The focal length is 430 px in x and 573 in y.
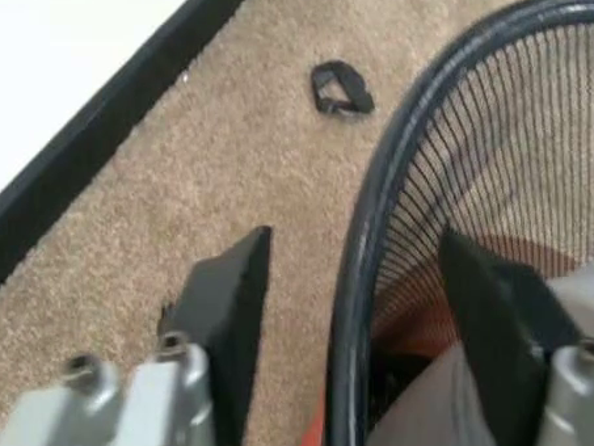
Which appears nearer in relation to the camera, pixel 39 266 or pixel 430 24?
pixel 39 266

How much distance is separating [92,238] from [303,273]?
0.589 feet

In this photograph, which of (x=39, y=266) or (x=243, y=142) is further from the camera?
(x=243, y=142)

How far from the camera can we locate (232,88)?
17.54 inches

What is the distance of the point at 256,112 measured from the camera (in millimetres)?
441

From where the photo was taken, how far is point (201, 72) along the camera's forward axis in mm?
444

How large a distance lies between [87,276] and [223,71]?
7.99 inches

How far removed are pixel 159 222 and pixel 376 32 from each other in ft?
1.00

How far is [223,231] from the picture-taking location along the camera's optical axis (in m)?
0.39

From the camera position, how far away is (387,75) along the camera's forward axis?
488mm

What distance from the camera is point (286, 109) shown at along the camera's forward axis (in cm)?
44.9

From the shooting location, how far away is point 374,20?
518mm

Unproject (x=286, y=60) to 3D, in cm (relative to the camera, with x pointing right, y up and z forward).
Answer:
(-1.0, 13.1, 47.3)

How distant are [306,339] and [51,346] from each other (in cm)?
19.7

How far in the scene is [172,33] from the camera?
403 millimetres

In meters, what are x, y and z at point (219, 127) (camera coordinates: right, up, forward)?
(-0.074, 0.069, 0.427)

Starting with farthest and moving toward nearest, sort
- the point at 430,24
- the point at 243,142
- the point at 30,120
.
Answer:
the point at 430,24 > the point at 243,142 > the point at 30,120

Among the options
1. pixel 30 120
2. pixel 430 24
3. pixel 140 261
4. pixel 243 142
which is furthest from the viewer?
pixel 430 24

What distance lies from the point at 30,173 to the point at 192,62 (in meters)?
0.18

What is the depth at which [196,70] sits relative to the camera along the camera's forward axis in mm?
444

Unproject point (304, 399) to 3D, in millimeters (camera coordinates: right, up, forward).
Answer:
(8, -110, 348)

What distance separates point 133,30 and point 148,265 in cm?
14.5

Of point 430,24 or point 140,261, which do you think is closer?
point 140,261
